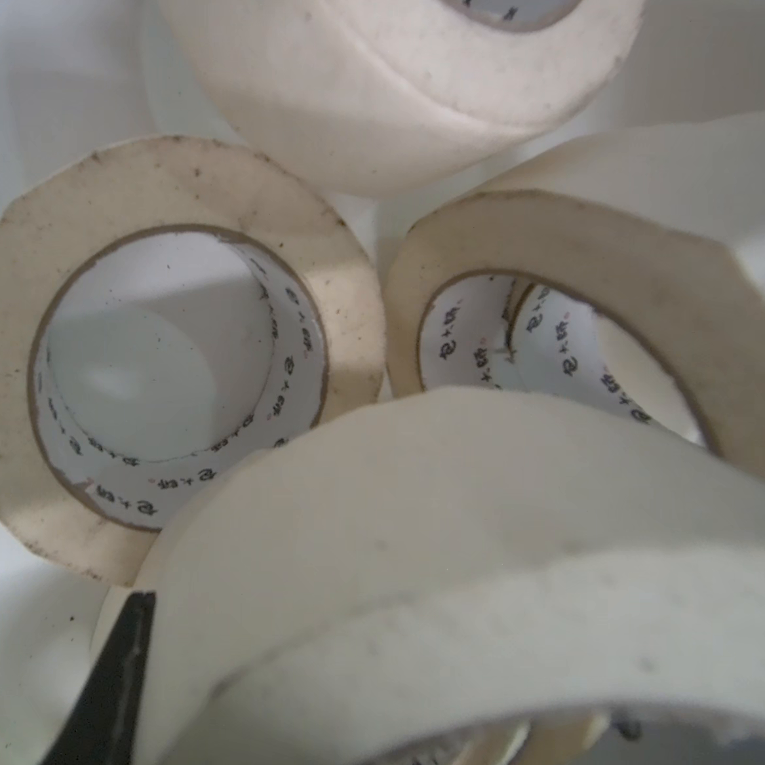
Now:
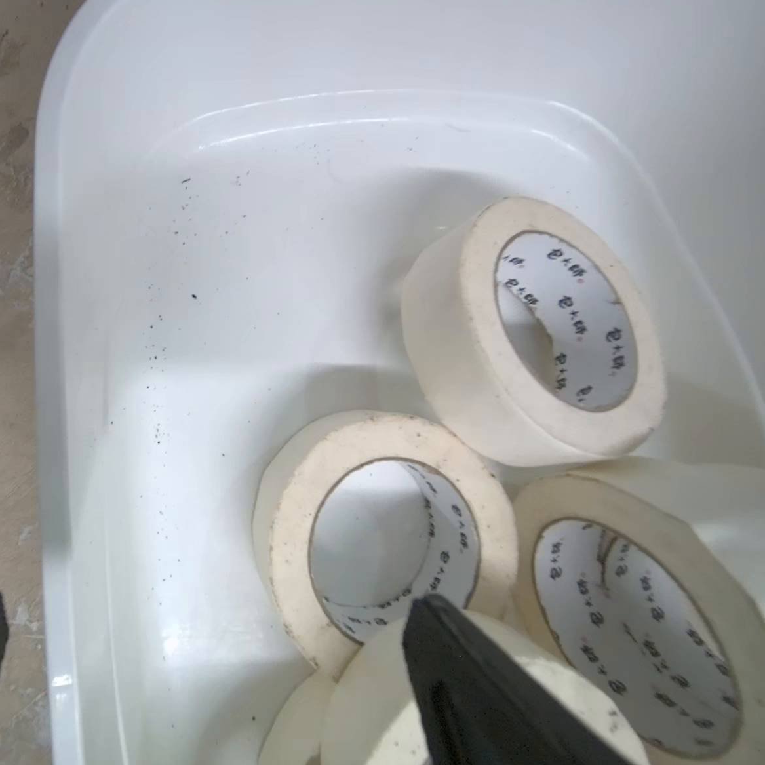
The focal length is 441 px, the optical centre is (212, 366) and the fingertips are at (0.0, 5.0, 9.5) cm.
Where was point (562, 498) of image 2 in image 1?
[467, 241]
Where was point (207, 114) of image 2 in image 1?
out of view
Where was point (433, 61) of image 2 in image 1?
out of view
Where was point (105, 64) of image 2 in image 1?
out of view
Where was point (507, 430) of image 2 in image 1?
[342, 105]
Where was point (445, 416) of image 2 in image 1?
[236, 116]
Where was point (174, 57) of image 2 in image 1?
out of view
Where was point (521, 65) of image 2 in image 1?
out of view
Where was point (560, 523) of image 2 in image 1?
[460, 282]
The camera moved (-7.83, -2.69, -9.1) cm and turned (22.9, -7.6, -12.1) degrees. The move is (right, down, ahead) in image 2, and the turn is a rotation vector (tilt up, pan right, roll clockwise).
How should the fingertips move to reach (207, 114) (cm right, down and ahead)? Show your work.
Match in image 1: out of view, so can't triangulate
Estimated depth ≈ 21.6 cm
Right of the camera ≈ -0.2 cm
Down from the camera ≈ -11.6 cm
Offset = (right, down, depth) − fingertips = (-0.2, -11.6, 21.6) − (0.0, 5.0, 9.5) = (-0.2, -16.6, 12.1) cm
If I closed now, would that point be between the fingertips? no
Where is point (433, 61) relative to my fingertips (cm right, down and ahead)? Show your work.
Match in image 1: out of view, so can't triangulate
Estimated depth ≈ 20.8 cm
Right of the camera ≈ 10.5 cm
Down from the camera ≈ -13.5 cm
Offset = (right, down, depth) − fingertips = (10.5, -13.5, 20.8) − (0.0, 5.0, 9.5) = (10.5, -18.5, 11.3) cm
If I closed now, would that point be between the fingertips? no
